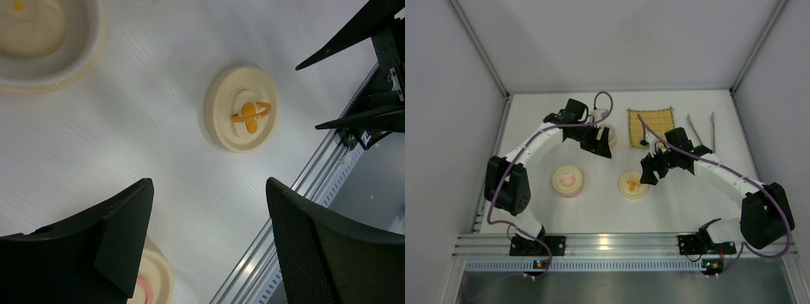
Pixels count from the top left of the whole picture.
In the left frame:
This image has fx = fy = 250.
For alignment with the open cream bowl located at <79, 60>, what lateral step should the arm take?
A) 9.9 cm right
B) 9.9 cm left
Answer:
B)
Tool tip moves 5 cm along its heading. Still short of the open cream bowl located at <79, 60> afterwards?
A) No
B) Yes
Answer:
B)
